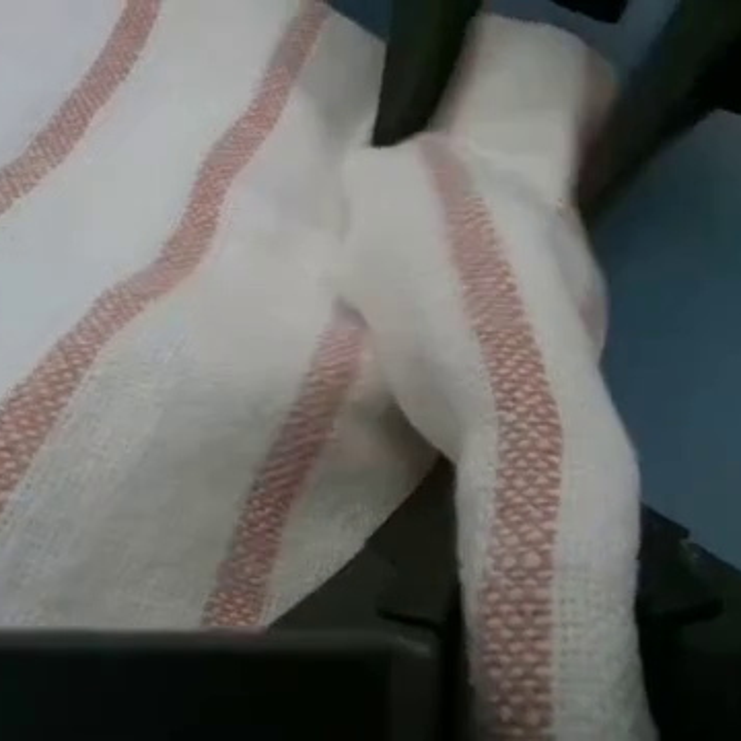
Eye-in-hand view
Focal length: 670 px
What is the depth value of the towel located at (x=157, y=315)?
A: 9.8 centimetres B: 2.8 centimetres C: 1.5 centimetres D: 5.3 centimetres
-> A
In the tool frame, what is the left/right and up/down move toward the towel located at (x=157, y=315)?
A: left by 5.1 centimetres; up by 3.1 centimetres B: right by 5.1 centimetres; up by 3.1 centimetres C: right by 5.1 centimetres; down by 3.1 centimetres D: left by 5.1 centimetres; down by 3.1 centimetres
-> A
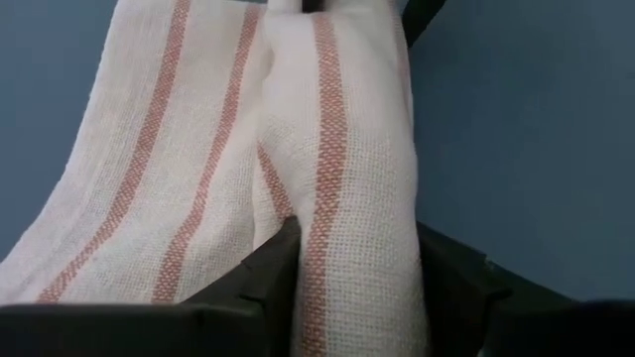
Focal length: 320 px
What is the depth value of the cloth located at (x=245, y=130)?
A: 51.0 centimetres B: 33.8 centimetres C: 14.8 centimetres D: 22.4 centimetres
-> C
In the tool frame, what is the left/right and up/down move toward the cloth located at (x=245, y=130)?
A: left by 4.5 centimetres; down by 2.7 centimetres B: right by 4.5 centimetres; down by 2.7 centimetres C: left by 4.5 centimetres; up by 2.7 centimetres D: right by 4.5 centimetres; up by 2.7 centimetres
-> C
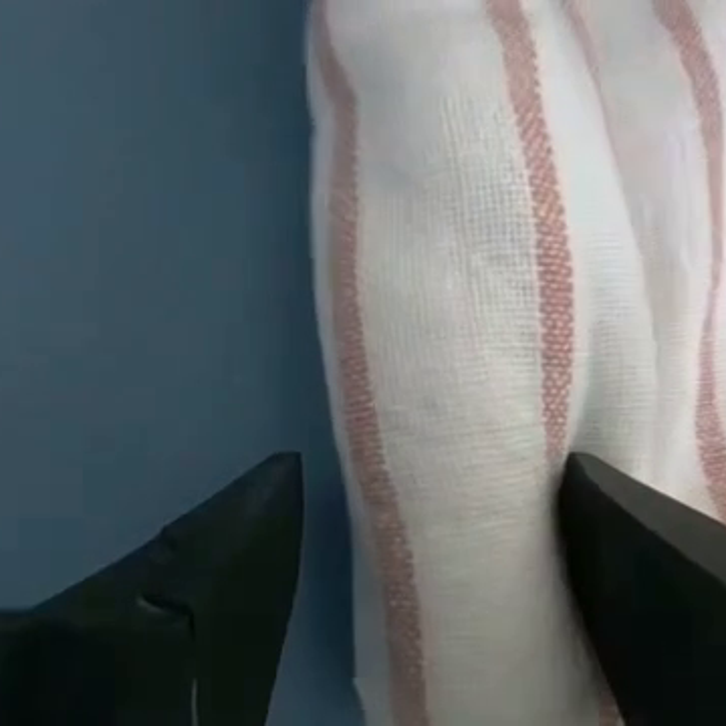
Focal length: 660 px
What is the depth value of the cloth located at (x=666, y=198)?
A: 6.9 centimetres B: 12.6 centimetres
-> B
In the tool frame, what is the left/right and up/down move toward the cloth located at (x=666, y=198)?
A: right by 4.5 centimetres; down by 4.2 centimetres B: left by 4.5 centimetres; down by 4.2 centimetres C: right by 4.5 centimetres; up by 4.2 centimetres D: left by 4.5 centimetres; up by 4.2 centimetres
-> C
